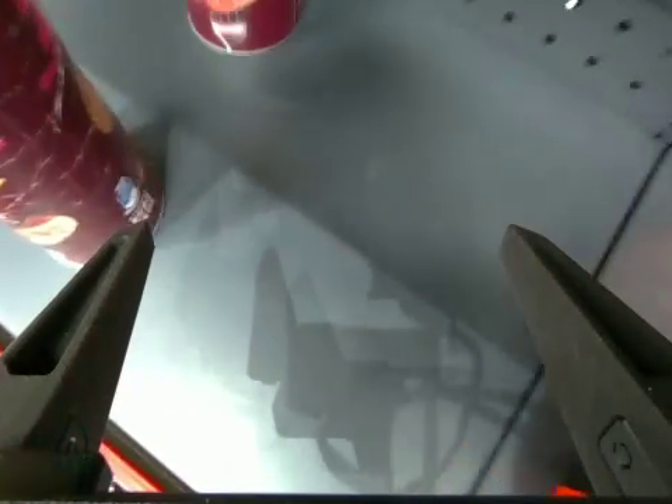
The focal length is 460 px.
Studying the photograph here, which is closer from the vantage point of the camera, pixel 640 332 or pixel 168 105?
pixel 640 332

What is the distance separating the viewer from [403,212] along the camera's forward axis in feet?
0.84

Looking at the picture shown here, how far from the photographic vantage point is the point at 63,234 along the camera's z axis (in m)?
0.19

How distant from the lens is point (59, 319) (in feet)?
0.27

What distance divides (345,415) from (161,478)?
91 millimetres

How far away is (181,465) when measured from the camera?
0.683ft

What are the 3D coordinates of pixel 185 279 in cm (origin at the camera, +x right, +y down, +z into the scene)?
(-7.9, 1.4, 23.4)

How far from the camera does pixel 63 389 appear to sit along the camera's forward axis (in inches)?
2.73

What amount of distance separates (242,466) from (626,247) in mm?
235

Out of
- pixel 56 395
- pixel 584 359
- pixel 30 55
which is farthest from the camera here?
pixel 30 55

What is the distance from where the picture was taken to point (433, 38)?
0.977 ft

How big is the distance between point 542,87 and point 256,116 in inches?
7.00

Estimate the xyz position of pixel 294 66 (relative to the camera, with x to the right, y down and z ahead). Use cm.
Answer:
(-2.6, -11.5, 28.0)

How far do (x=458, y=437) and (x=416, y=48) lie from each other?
229 millimetres

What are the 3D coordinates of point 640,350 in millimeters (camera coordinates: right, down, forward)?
(53, 17, 84)

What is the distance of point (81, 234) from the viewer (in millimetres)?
193

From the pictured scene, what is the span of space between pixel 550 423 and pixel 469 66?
0.21 m

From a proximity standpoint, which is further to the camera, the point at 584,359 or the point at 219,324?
the point at 219,324

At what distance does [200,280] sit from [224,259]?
1.7 centimetres

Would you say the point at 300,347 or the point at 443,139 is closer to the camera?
the point at 300,347

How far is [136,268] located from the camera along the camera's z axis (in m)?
0.11

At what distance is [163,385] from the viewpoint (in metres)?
0.22

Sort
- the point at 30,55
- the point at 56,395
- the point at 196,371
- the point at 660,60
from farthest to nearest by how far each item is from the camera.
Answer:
the point at 660,60 > the point at 196,371 > the point at 30,55 > the point at 56,395
